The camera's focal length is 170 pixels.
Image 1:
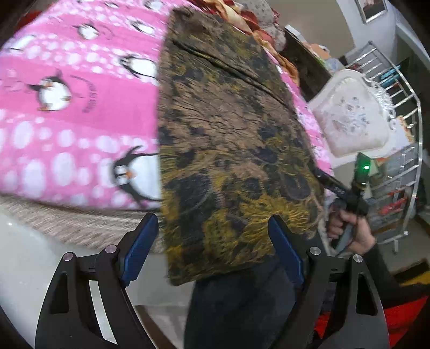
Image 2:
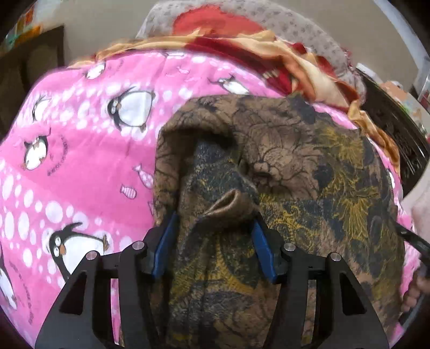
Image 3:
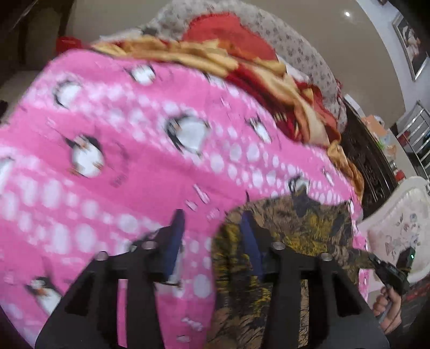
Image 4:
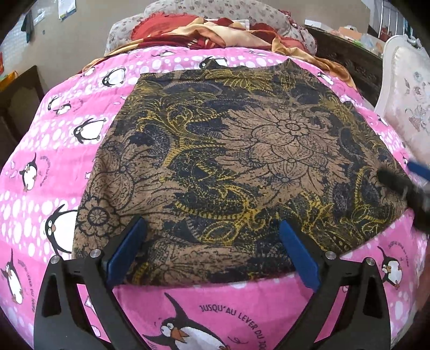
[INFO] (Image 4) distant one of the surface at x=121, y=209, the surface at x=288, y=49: the surface at x=288, y=49
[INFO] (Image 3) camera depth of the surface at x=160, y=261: 0.07 meters
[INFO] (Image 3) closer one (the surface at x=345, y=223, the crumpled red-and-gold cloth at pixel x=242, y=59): the surface at x=345, y=223
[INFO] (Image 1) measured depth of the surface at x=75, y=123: 0.09 meters
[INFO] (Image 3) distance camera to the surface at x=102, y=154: 0.13 meters
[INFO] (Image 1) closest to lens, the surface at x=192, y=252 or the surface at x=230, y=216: the surface at x=192, y=252
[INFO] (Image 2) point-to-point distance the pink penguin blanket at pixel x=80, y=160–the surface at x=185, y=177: 0.10 meters
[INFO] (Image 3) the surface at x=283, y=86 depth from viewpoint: 0.29 meters
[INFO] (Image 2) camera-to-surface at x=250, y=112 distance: 0.13 meters
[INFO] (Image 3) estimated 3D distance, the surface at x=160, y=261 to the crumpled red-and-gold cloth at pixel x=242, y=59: 0.45 meters
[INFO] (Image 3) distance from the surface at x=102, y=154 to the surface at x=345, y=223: 0.42 meters
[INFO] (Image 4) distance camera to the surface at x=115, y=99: 0.21 meters
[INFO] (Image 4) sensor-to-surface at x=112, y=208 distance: 0.10 meters
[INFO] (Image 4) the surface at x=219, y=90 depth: 0.20 meters
